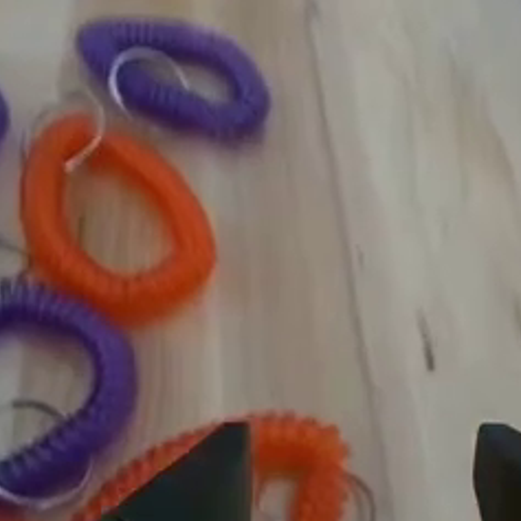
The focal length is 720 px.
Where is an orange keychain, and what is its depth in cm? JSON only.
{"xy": [135, 297], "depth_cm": 16.3}
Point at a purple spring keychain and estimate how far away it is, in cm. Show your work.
Position in the image: (115, 42)
Edges: (78, 46), (270, 101)
Size in the image = √((270 - 78)² + (101 - 46)²) = 200 px
Physical size ≈ 5.7 cm
Distance from the camera = focal length × physical size / size in the image = 720 × 5.7 / 200 = 20.5 cm
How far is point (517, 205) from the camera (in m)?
0.204
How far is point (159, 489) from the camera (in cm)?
8.2
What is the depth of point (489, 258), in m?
0.192
